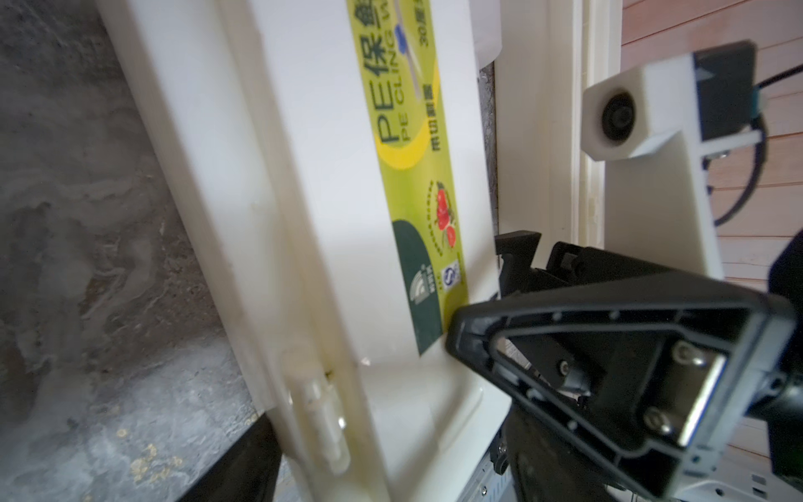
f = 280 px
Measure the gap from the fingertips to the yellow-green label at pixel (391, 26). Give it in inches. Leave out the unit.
4.2
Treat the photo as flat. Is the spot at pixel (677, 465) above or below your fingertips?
below
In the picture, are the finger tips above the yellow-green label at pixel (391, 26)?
no
